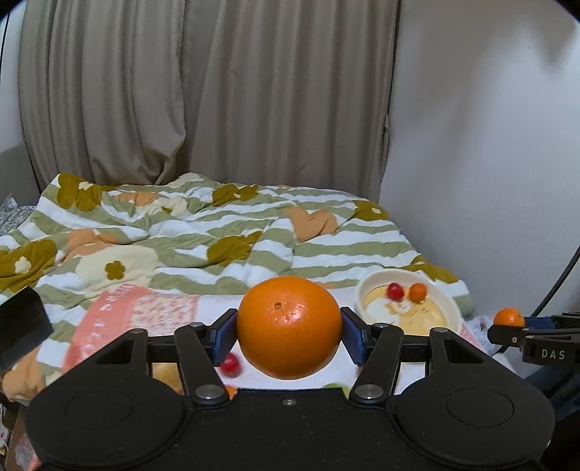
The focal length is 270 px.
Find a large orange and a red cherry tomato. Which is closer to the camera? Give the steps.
Large orange: at (289, 328), depth ≈ 12.1 cm
Red cherry tomato: at (395, 293), depth ≈ 46.5 cm
Compare the depths: 12.1 < 46.5
Closer: large orange
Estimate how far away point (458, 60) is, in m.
0.73
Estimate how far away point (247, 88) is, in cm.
120.1
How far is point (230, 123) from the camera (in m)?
1.32
